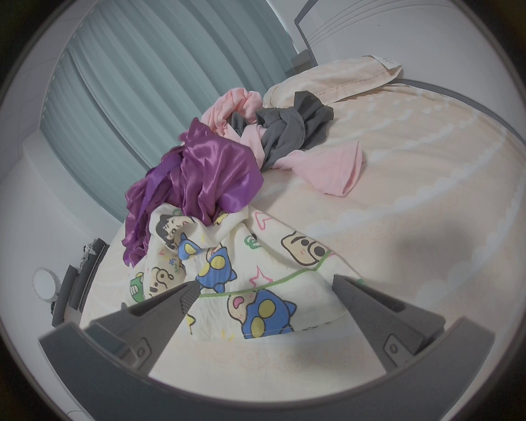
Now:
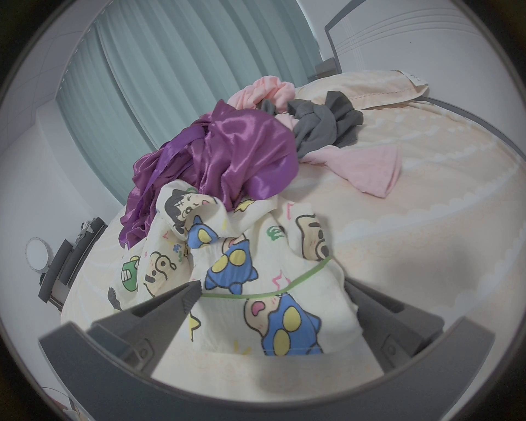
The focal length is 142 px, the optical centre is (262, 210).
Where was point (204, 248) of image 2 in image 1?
[192, 258]
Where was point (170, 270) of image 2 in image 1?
[168, 281]
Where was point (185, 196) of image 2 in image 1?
[169, 220]
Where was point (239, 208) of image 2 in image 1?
[216, 221]
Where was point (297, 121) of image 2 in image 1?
[265, 130]
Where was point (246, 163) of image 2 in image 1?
[213, 185]
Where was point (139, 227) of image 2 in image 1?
[139, 247]
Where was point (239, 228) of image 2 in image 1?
[215, 239]
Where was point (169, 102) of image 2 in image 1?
[152, 117]
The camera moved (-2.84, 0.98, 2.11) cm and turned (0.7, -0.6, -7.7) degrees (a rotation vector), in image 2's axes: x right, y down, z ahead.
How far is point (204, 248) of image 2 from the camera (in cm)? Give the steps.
In image 1: (192, 258)
Lens distortion: too large to triangulate
Depth ≈ 11.4 cm
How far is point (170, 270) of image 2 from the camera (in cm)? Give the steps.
In image 1: (168, 281)
Lens distortion: too large to triangulate
Depth ≈ 11.5 cm
